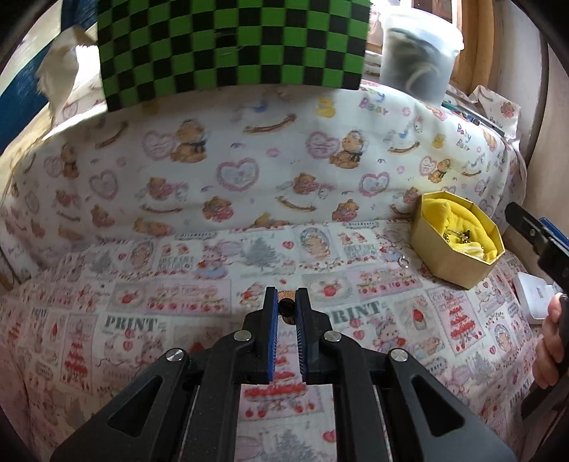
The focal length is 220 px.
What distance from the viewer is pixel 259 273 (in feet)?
0.593

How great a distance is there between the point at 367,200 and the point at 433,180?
0.096 m

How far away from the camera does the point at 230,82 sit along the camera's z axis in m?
0.104

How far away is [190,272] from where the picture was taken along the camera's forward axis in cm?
17.5

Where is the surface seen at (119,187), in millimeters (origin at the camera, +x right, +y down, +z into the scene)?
(-149, -46, 154)

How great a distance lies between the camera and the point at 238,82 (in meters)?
0.105

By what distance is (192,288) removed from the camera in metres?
0.163

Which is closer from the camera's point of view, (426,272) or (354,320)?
(354,320)

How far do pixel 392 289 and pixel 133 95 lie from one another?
9.78 inches

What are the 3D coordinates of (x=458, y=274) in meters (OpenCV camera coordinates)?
(0.174, 0.037, 0.163)

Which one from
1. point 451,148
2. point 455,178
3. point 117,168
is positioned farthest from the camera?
point 455,178

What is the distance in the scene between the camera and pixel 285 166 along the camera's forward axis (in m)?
0.178

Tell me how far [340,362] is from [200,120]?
6.52 inches

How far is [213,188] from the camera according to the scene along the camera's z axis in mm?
181

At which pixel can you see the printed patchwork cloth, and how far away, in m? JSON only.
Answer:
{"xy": [142, 320], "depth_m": 0.136}

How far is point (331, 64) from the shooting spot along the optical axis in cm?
10.2

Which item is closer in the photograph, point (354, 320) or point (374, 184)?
point (354, 320)

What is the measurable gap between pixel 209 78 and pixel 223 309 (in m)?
0.159
